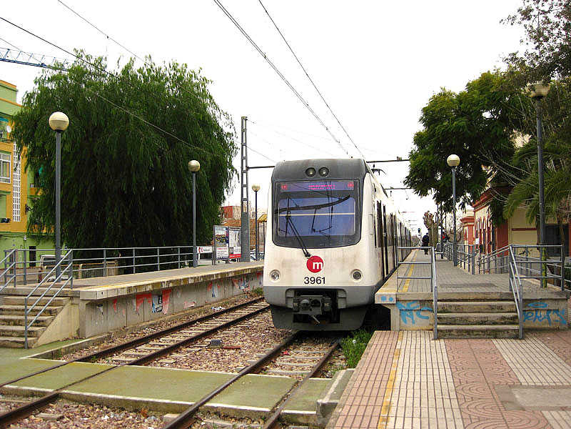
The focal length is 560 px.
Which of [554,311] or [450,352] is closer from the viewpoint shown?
[450,352]

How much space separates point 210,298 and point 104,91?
37.3ft

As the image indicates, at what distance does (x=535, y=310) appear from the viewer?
10133 mm

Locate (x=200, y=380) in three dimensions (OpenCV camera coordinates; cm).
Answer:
(-123, 239, 804)

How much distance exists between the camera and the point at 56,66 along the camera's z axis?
24484mm

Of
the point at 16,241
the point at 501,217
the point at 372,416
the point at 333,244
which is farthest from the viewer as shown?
the point at 16,241

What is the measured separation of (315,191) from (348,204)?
0.72 metres

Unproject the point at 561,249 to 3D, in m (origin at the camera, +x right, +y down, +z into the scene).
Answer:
(5.33, 0.68, 10.73)

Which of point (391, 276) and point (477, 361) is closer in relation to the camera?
point (477, 361)

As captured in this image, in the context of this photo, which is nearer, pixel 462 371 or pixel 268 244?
pixel 462 371

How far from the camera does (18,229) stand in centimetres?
4394

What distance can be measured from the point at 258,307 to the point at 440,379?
11.7m

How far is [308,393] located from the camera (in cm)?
714

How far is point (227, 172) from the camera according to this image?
28219 mm

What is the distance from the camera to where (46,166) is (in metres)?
24.3

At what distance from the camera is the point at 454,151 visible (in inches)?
1091

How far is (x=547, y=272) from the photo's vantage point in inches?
476

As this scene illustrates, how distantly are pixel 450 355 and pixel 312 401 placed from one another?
2.48m

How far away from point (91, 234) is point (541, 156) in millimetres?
19084

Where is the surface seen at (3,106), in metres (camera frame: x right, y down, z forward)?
(-20.58, -7.90, 40.62)

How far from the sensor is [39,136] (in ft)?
77.7

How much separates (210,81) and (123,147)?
662 centimetres

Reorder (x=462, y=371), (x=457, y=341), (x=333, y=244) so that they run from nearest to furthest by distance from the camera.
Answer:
(x=462, y=371) < (x=457, y=341) < (x=333, y=244)
